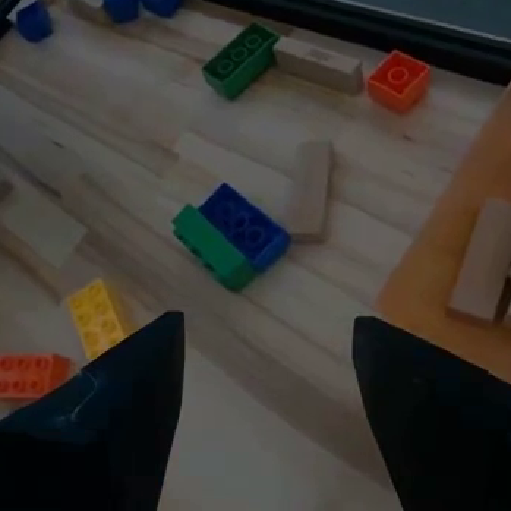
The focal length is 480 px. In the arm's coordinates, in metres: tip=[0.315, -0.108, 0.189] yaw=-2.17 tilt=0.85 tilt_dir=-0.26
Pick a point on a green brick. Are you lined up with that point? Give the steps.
Green brick: at (240, 63)
Where the gripper would land if lowered straight down: (371, 414)
Error right in the picture ≈ -0.069 m
Error up in the picture ≈ 0.281 m
Picture right, in the arm's axes = (cos(yaw), sin(yaw)) = (cos(-2.17), sin(-2.17)) = (-0.564, -0.826)
Picture up, in the arm's axes = (-sin(yaw), cos(yaw)) = (0.826, -0.564)
Move = error right × picture right + error up × picture up = -0.069 × (-0.564, -0.826) + 0.281 × (0.826, -0.564) = (0.271, -0.101) m
Target = tip + move = (0.315, -0.108) + (0.271, -0.101) = (0.586, -0.209) m
Distance to move = √(0.271² + (-0.101)²) = 0.289 m
Lined up (within 0.02 m)? 0.289 ≥ 0.02, so no
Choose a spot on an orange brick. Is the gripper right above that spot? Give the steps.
Orange brick: at (398, 79)
Where the gripper would land if lowered straight down: (371, 414)
Error right in the picture ≈ 0.049 m
Error up in the picture ≈ 0.230 m
Picture right, in the arm's axes = (cos(yaw), sin(yaw)) = (cos(-2.17), sin(-2.17)) = (-0.564, -0.826)
Picture up, in the arm's axes = (-sin(yaw), cos(yaw)) = (0.826, -0.564)
Move = error right × picture right + error up × picture up = 0.049 × (-0.564, -0.826) + 0.230 × (0.826, -0.564) = (0.162, -0.170) m
Target = tip + move = (0.315, -0.108) + (0.162, -0.170) = (0.477, -0.278) m
Distance to move = √(0.162² + (-0.170)²) = 0.235 m
Lined up (within 0.02 m)? 0.235 ≥ 0.02, so no
